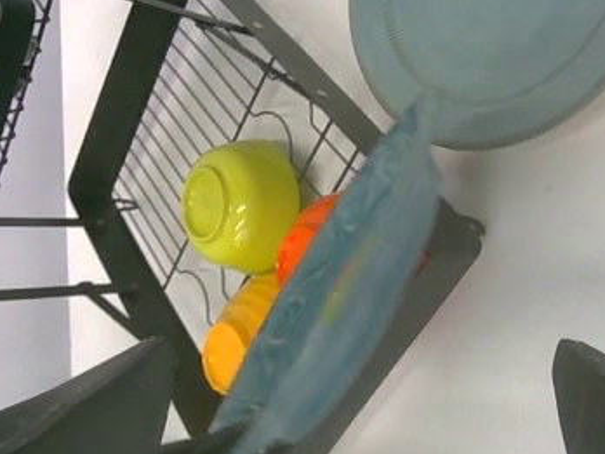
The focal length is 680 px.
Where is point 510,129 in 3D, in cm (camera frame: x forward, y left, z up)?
(38.0, -11.8, 5.5)

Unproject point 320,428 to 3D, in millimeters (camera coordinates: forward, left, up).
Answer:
(462, -13, -140)

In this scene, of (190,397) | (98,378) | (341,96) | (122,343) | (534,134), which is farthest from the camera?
(122,343)

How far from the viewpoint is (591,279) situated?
0.378 meters

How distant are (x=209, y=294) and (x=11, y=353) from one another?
418 millimetres

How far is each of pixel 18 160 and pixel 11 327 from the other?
22.0 centimetres

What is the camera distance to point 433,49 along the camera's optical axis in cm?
43.4

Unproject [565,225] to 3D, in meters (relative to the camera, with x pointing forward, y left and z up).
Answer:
(0.391, -0.157, 0.001)

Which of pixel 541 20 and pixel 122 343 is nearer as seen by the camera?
pixel 541 20

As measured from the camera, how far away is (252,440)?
0.266m

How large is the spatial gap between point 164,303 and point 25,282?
35.9 cm

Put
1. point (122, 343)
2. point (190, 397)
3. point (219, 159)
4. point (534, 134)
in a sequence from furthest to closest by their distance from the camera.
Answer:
1. point (122, 343)
2. point (190, 397)
3. point (219, 159)
4. point (534, 134)

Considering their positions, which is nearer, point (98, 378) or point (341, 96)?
point (98, 378)

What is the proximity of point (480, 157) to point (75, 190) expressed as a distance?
459mm

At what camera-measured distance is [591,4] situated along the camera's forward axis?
355mm

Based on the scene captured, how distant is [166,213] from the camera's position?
2.296 feet

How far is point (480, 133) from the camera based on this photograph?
39.4cm

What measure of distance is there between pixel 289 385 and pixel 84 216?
526mm

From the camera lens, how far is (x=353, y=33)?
0.472 m

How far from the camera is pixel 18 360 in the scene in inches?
35.90

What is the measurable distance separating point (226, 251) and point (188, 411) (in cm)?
14.6

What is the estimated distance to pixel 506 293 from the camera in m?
0.420
